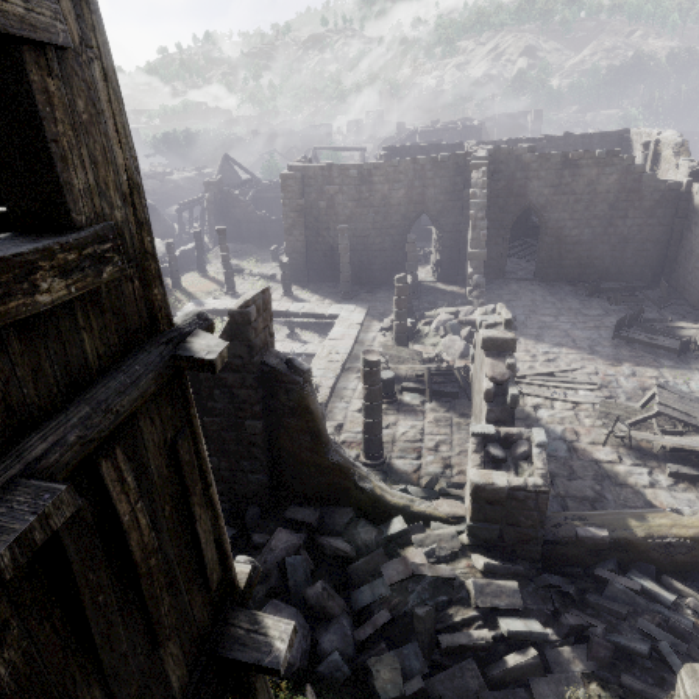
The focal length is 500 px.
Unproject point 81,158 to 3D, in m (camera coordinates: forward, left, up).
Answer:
(2.54, 1.48, 1.06)

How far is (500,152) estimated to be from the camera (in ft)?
84.2

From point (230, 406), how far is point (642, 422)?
38.8 feet

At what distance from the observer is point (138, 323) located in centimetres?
324

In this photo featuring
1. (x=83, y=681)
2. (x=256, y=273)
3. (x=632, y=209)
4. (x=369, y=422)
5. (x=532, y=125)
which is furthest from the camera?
(x=532, y=125)

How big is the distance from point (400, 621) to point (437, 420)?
766 cm

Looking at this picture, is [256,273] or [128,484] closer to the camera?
[128,484]

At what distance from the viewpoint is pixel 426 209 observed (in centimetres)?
2737

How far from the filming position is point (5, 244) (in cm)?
227

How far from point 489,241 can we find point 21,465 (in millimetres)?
27644

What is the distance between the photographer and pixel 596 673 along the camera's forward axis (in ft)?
30.1

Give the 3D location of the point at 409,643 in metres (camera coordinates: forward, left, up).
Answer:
(8.92, -0.94, -4.92)

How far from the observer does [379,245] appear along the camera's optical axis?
28753 mm

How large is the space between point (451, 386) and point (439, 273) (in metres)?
12.1

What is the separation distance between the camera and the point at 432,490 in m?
12.8

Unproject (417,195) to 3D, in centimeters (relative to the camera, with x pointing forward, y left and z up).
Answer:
(2721, -354, 841)

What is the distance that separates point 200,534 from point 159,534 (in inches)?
23.1

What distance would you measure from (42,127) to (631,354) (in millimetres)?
21320

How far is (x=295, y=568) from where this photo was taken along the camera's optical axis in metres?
9.97

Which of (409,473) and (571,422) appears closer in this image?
(409,473)

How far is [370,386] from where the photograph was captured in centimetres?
1325

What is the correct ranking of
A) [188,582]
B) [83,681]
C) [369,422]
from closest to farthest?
[83,681] → [188,582] → [369,422]

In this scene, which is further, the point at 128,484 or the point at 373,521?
the point at 373,521
